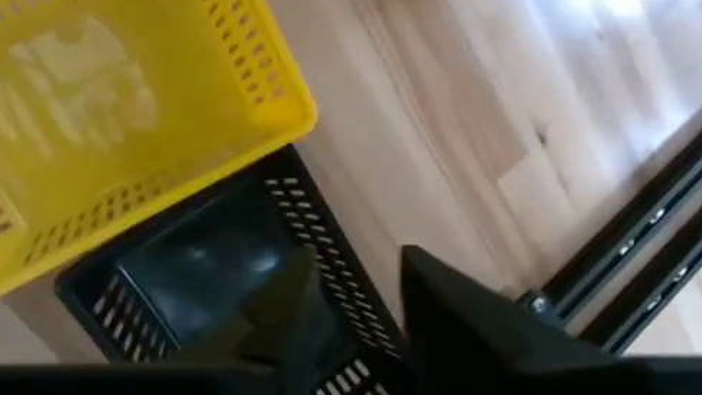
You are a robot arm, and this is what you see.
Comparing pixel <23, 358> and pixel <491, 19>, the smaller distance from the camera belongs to pixel <23, 358>.
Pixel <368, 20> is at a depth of 270 millimetres.
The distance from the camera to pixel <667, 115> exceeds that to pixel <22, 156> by 166 millimetres.
